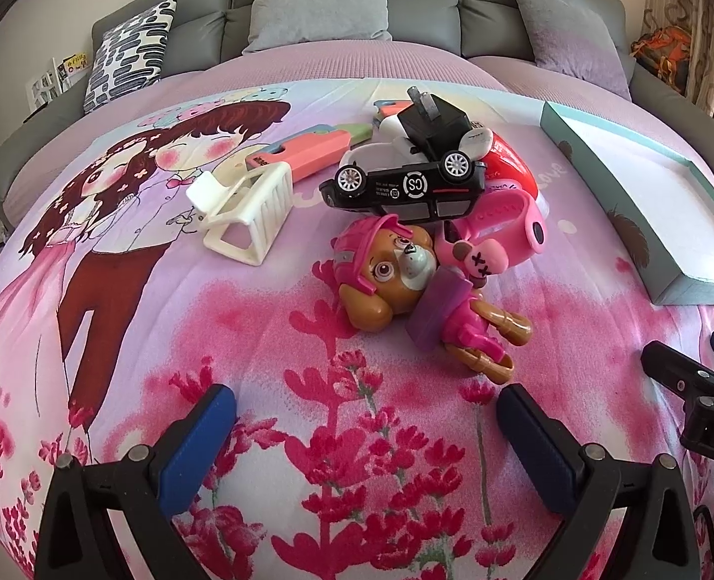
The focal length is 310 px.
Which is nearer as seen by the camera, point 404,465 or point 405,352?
point 404,465

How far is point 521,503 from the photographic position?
2.92 inches

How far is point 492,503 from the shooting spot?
76 millimetres

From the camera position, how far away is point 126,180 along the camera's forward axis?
0.212 meters

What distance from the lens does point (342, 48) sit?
0.509m

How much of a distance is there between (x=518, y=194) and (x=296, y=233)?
10.7cm

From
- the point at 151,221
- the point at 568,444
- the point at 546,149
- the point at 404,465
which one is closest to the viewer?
the point at 568,444

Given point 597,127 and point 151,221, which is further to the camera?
point 597,127

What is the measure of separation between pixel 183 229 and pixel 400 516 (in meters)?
0.184

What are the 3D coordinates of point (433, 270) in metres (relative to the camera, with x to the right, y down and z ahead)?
(0.026, -0.007, 0.102)

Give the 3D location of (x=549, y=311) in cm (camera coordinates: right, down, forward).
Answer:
(8.9, 0.9, 12.3)

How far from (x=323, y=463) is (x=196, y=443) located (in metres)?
0.041

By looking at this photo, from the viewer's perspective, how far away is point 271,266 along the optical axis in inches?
5.60

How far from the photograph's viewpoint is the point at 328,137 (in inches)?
7.45

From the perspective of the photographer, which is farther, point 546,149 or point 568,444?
point 546,149

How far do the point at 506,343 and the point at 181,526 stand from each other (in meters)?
0.145

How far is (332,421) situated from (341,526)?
1.44 inches

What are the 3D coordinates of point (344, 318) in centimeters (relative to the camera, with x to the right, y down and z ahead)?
(-0.5, 1.1, 12.4)

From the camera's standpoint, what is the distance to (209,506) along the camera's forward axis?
3.04 inches

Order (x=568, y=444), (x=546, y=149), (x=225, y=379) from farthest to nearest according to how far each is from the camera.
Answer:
1. (x=546, y=149)
2. (x=225, y=379)
3. (x=568, y=444)

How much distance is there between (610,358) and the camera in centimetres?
10.4

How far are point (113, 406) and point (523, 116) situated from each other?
42.0 cm

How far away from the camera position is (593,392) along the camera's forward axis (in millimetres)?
96
